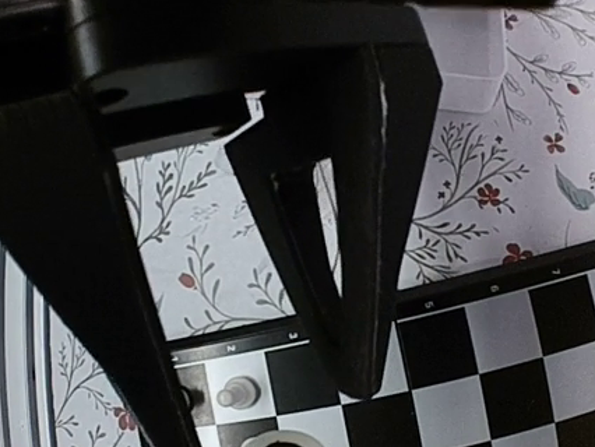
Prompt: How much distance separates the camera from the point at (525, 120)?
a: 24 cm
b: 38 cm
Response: a

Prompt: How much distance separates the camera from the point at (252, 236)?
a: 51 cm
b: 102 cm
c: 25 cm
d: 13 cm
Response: c

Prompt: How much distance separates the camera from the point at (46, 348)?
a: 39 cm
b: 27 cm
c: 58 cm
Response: b

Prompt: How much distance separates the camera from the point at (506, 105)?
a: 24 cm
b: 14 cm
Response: a

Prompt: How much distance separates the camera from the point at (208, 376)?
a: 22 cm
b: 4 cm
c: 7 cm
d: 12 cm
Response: a

